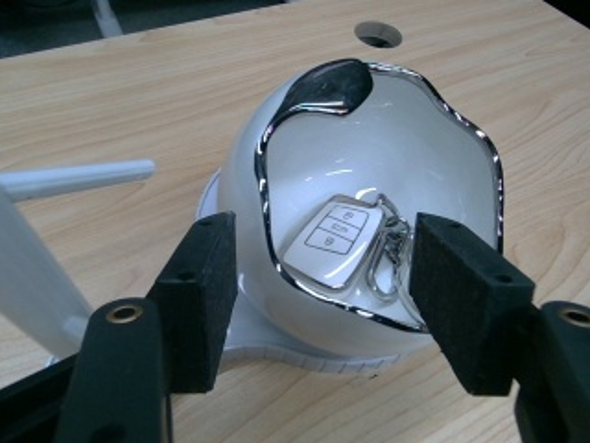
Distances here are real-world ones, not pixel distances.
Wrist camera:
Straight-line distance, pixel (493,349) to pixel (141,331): 7 cm.
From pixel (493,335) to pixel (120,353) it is 7 cm.
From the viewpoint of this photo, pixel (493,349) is 8 cm away.
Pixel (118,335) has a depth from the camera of 6 cm.
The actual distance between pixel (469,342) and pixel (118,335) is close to 7 cm.
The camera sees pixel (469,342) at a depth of 8 cm.
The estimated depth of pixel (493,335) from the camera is 8 cm.
